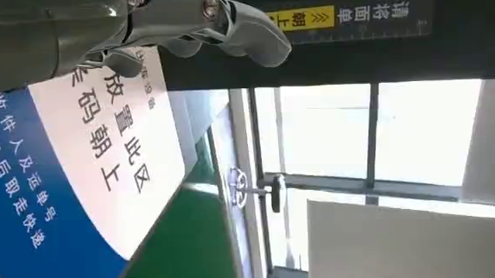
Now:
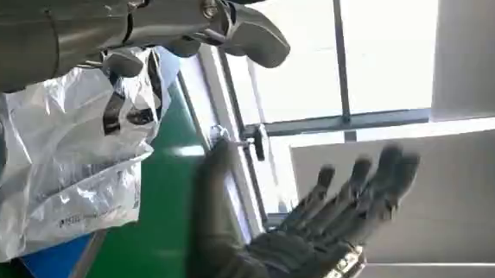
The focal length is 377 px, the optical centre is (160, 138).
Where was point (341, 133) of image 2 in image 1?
[363, 196]
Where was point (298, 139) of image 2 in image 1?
[317, 195]
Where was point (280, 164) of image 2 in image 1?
[294, 217]
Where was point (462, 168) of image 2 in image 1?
[488, 256]
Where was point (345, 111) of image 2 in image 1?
[369, 176]
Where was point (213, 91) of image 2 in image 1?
[238, 133]
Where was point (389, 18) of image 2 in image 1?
[428, 89]
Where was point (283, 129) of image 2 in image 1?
[303, 183]
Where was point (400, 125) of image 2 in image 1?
[426, 199]
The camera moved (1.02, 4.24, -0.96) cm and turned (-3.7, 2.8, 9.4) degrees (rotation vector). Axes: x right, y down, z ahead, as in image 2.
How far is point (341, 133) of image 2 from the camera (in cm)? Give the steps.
In image 1: (363, 196)
Lens distortion: small
Corrected for the turn = (363, 196) rotated by (3.7, -2.8, -9.4) degrees = (343, 139)
Shift in y = 139 − 133 = 6 px, too small to triangulate
Depth ≈ 223.5 cm
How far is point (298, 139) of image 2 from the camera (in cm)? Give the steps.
In image 1: (317, 195)
Lens distortion: small
Corrected for the turn = (317, 195) rotated by (3.7, -2.8, -9.4) degrees = (300, 145)
Shift in y = 145 − 139 = 6 px, too small to triangulate
Depth ≈ 235.3 cm
